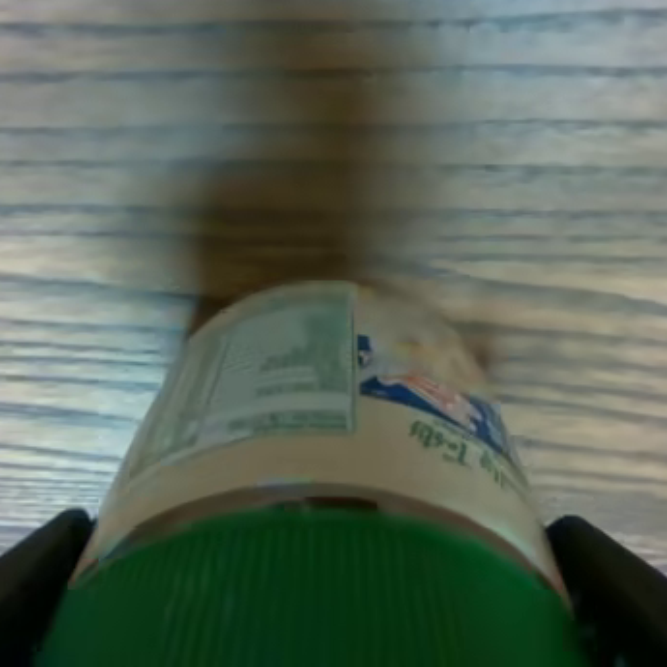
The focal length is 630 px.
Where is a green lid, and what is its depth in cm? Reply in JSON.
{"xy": [318, 586], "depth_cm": 5.9}
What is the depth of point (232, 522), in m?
0.07
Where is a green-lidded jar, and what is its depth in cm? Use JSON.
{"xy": [318, 538], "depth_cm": 6.3}
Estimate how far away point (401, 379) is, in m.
0.09
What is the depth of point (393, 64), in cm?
10.9
